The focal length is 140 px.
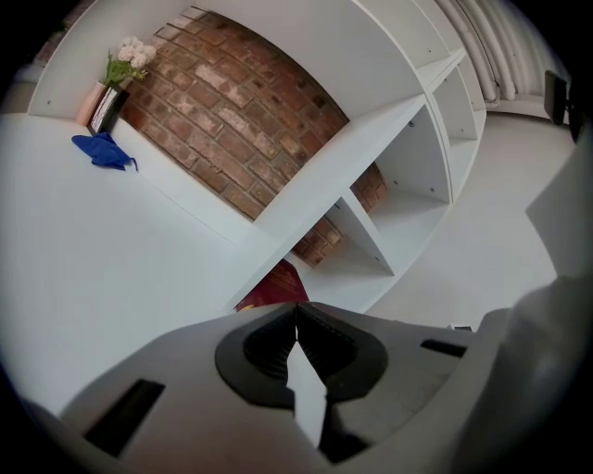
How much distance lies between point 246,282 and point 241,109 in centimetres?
42.3

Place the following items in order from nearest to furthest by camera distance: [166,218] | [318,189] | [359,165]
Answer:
[359,165] → [318,189] → [166,218]

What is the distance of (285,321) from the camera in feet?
0.286

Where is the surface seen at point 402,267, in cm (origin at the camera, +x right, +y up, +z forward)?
(23.1, -6.9, 25.6)

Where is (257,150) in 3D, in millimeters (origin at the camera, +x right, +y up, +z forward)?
(-107, 234, 344)

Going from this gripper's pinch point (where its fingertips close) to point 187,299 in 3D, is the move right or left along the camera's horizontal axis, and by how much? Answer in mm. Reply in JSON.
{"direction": "left", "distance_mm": 156}

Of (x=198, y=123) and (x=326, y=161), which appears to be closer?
(x=326, y=161)

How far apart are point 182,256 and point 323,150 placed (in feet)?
1.168

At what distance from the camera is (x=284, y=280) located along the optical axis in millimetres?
287

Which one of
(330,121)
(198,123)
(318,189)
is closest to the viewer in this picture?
(318,189)

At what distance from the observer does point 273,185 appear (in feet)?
1.299

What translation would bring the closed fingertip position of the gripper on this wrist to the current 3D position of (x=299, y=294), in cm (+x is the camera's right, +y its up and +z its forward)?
(0.0, -7.1, 16.8)

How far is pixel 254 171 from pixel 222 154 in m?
0.101

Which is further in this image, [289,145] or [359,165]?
[289,145]

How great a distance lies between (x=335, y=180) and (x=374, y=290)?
10.21 inches

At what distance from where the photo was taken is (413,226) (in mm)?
282

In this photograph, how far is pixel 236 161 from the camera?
13.46 inches

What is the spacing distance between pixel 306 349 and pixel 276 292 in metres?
0.139

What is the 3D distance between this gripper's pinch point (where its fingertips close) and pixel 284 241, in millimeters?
68

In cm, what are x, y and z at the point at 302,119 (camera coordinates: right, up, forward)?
(1.9, 33.3, 33.5)

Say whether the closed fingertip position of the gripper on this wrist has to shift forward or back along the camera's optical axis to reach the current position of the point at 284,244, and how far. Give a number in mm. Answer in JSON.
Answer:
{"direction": "forward", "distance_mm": 46}

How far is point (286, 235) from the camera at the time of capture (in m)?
0.160

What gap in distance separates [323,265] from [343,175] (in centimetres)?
33.5

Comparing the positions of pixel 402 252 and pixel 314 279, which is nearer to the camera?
pixel 402 252

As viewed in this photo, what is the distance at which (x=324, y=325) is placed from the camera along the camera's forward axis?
72 millimetres

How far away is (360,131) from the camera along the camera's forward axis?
0.637ft

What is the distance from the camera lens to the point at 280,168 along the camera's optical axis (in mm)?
381
